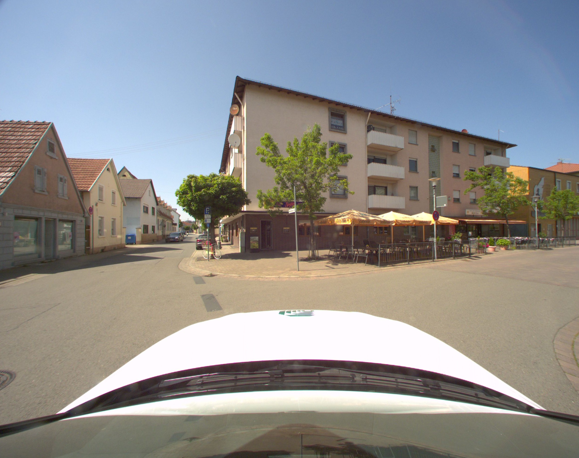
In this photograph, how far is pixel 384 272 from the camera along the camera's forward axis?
864cm

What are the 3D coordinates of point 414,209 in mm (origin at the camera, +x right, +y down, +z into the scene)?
(12136, -1764, 21725)

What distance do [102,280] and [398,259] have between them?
1329 cm

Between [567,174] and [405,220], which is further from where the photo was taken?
[567,174]

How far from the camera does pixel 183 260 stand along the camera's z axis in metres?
12.9

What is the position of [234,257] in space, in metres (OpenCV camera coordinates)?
(-3.55, 1.76, 12.96)

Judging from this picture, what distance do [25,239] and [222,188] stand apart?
985 centimetres

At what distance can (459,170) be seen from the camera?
24.4 meters

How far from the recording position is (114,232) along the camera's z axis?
65.8 feet

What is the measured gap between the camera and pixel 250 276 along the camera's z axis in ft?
27.3

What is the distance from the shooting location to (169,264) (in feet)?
37.0

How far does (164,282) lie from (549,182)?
159 ft

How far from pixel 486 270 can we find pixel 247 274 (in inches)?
378

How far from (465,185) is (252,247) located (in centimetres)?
2509

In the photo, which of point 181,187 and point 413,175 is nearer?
point 181,187

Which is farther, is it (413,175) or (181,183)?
(413,175)

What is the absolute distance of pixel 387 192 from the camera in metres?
21.5

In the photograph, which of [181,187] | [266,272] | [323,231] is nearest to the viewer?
[266,272]

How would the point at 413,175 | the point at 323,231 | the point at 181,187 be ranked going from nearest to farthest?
the point at 181,187
the point at 323,231
the point at 413,175

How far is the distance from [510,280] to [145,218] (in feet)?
117

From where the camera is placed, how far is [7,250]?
942 centimetres

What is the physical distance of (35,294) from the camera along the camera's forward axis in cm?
583

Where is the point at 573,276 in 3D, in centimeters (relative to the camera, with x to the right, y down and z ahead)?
(959, 165, 743)
